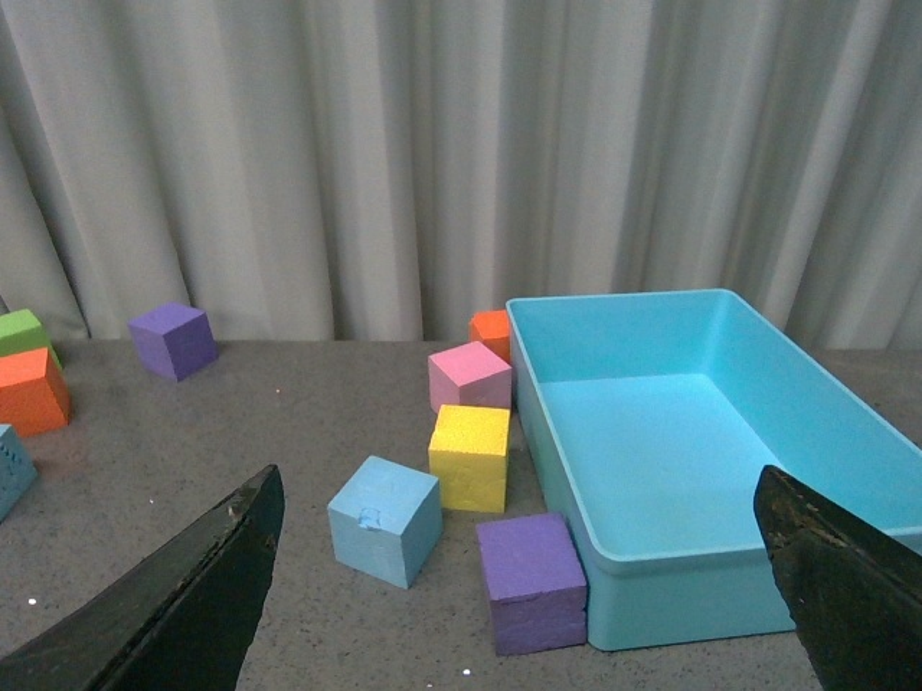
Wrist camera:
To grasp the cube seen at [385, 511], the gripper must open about 86mm.
